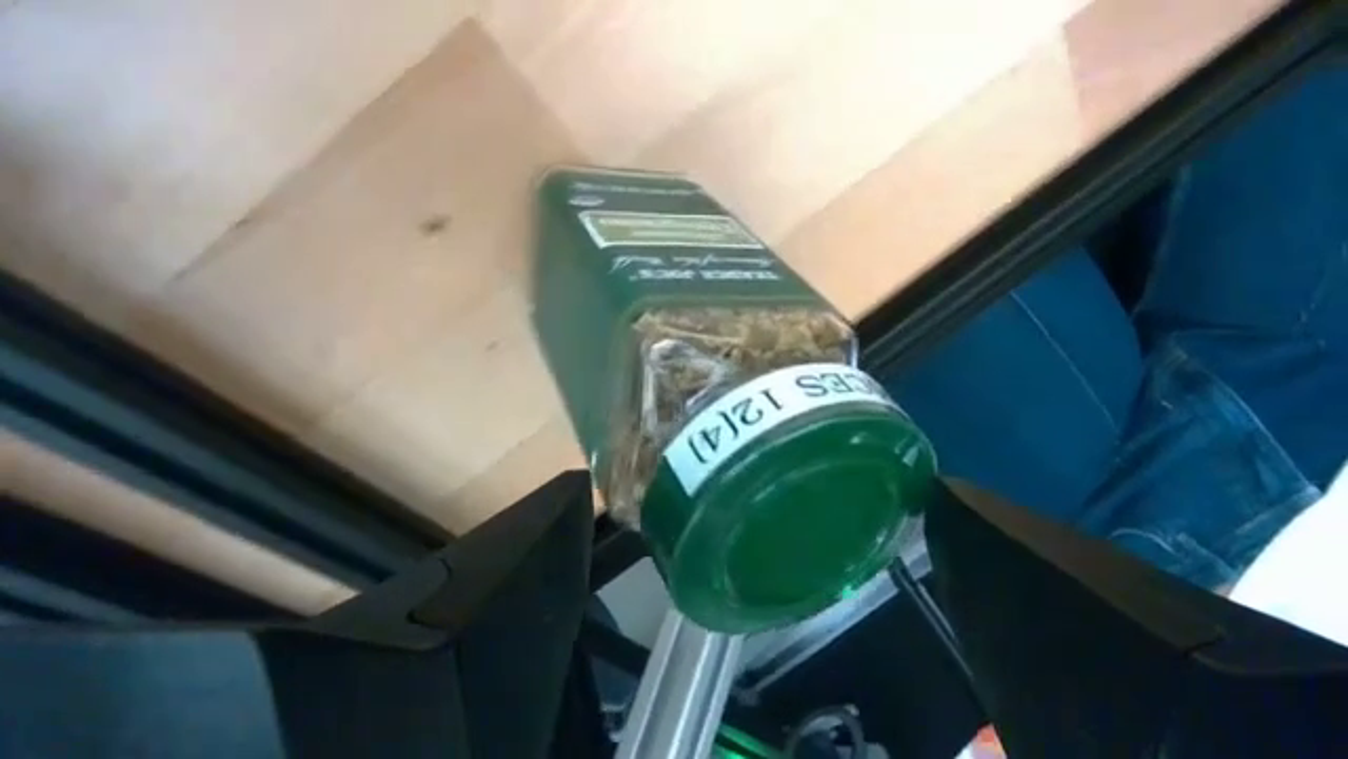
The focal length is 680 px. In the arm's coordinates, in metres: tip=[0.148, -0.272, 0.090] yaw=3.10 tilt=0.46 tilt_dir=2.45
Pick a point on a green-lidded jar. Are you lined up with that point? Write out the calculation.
Green-lidded jar: at (765, 462)
Where the gripper would land: (742, 505)
Offset right in the picture ≈ -0.002 m
Offset up in the picture ≈ 0.019 m
Picture right, in the arm's axes = (cos(yaw), sin(yaw)) = (cos(3.10), sin(3.10)) = (-0.999, 0.042)
Picture up, in the arm's axes = (-sin(yaw), cos(yaw)) = (-0.042, -0.999)
Move = offset right × picture right + offset up × picture up = -0.002 × (-0.999, 0.042) + 0.019 × (-0.042, -0.999) = (0.001, -0.019) m
Goal = tip + move = (0.148, -0.272) + (0.001, -0.019) = (0.149, -0.291) m
Length of the move = √(0.001² + (-0.019)²) = 0.019 m
Lined up (within 0.02 m)? 0.019 < 0.02, so yes
